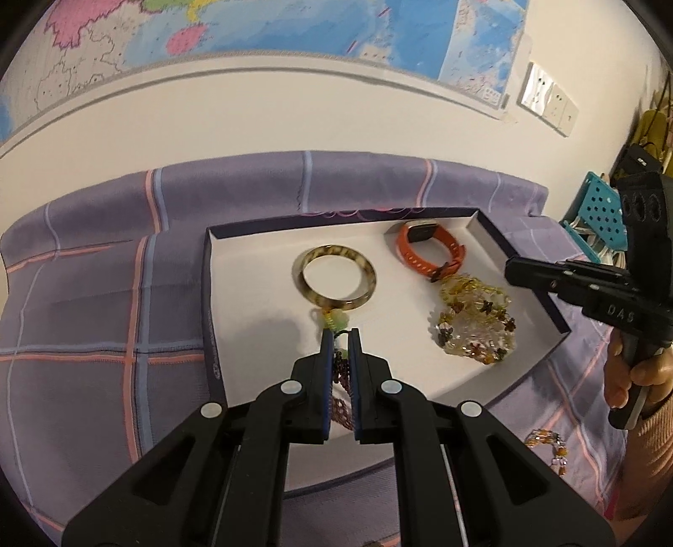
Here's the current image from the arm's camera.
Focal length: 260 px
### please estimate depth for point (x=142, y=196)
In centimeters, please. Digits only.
20.2

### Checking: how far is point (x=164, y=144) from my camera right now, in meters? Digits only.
0.197

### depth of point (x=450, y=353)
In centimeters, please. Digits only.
17.6

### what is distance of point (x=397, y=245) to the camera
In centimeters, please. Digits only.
24.4

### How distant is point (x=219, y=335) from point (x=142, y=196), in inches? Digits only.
7.0

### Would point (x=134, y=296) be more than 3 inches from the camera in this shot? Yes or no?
Yes

